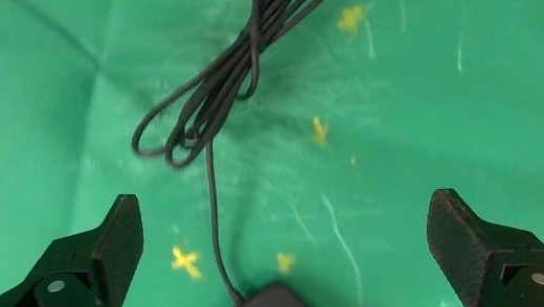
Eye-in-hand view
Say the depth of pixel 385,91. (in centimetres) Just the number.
24.2
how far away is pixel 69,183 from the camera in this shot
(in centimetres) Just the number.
20.7
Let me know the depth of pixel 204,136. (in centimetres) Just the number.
21.0
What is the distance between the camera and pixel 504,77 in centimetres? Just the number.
26.2
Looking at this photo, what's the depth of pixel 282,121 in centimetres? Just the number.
23.0
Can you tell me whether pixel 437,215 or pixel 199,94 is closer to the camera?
pixel 437,215
